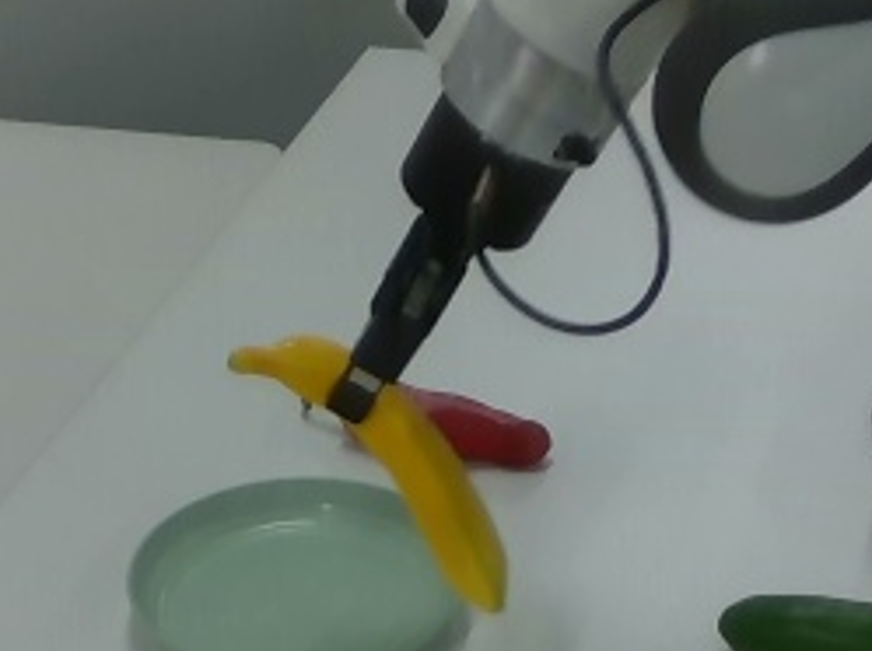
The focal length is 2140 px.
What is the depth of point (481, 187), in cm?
100.9
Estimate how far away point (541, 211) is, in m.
1.027
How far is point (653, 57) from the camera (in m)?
0.972
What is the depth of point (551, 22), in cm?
95.2
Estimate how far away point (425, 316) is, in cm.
102.4
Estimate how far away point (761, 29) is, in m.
0.854
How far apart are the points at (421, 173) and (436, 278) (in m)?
0.050
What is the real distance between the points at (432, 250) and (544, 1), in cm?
13.3
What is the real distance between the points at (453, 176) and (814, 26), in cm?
20.9
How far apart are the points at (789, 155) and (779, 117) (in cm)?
1.7
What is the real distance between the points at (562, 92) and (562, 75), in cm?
0.9
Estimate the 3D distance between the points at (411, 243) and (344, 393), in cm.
8.9
